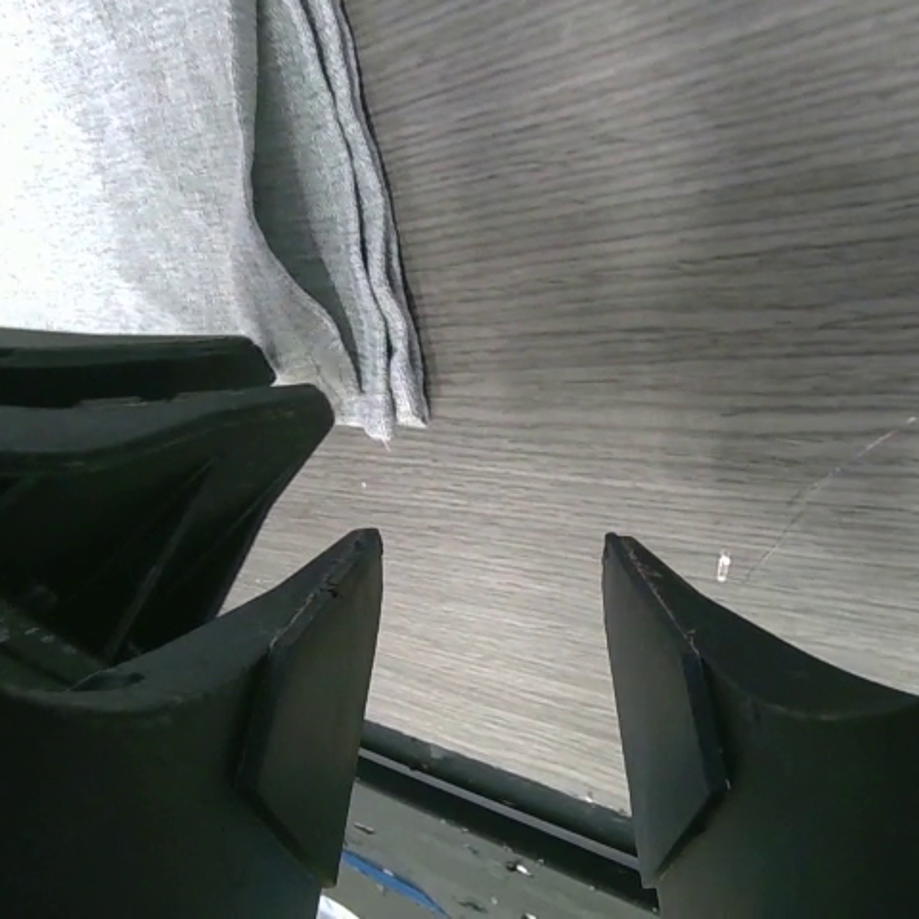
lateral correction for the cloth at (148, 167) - Left
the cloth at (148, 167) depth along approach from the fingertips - 12.0 centimeters
